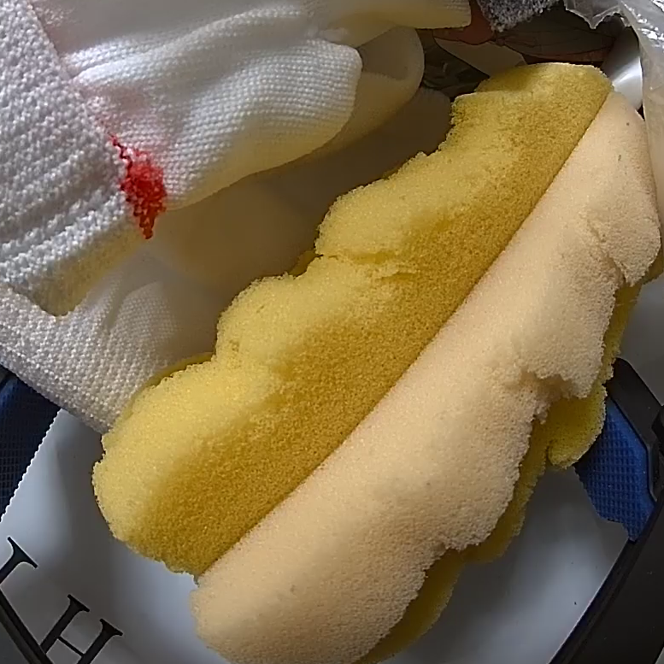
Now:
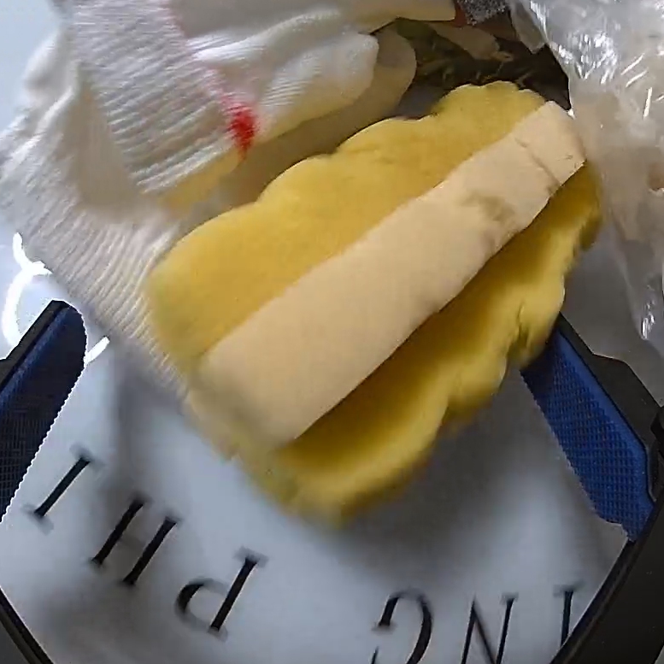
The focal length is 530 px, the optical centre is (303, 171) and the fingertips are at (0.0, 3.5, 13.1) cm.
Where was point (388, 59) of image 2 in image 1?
[379, 68]
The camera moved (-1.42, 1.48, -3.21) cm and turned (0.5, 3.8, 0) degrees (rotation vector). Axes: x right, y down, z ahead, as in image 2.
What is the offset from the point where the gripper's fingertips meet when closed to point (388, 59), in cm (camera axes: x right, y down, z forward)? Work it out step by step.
Match in image 1: (379, 68)
Lens distortion: small
With the camera's turn undone = (379, 68) rotated by (-0.5, -3.8, 0) degrees = (343, 74)
Disparity in x = 343 - 388 = -45 px
Pixels from centre = 343 - 303 = 40 px
Depth = (focal length * move right - pixels from centre * move ahead) / disparity = (530 * (-1.42) - 40 * (-3.21)) / (-45) = (-752.6 - (-128.4)) / (-45) = -624.2 / (-45) = 13.9 cm
Right of the camera = (x - centre x) * depth / focal length = (388 - 303) * 13.9 / 530 = 2.2 cm
Down from the camera = (y - centre y) * depth / focal length = (59 - 171) * 13.9 / 530 = -2.9 cm
Offset = (right, down, depth) - fingertips = (2.2, -2.9, 13.9) - (0.0, 3.5, 13.1) = (2.2, -6.4, 0.8) cm
Between the fingers? no
